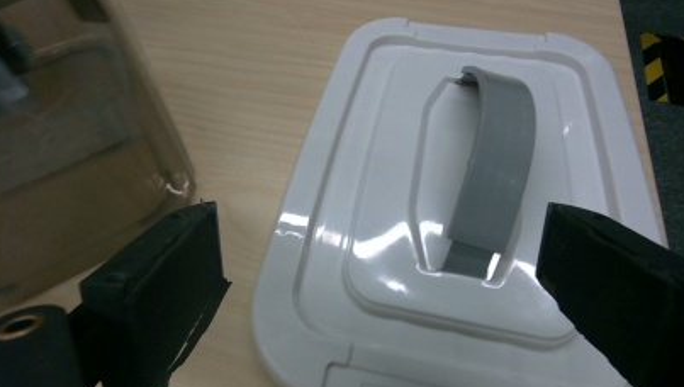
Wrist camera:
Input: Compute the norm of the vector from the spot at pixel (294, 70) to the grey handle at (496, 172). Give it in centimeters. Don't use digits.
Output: Sixteen centimetres
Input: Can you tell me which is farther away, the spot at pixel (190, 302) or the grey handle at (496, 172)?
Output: The grey handle at (496, 172)
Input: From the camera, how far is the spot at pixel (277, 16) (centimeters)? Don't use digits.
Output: Twenty-nine centimetres
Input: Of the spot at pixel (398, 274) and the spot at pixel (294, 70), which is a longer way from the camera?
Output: The spot at pixel (294, 70)
